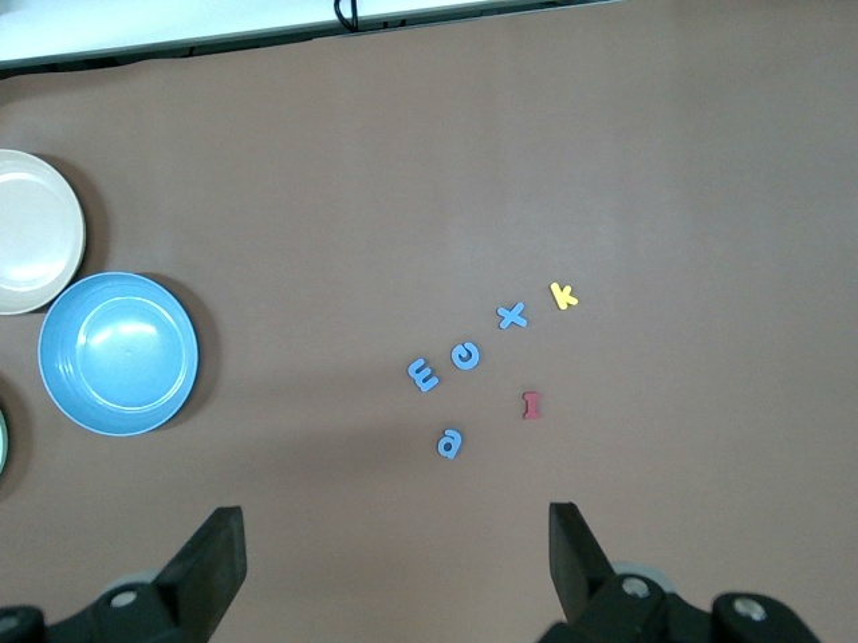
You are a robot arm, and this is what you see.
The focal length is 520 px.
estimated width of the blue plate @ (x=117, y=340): 20 centimeters.
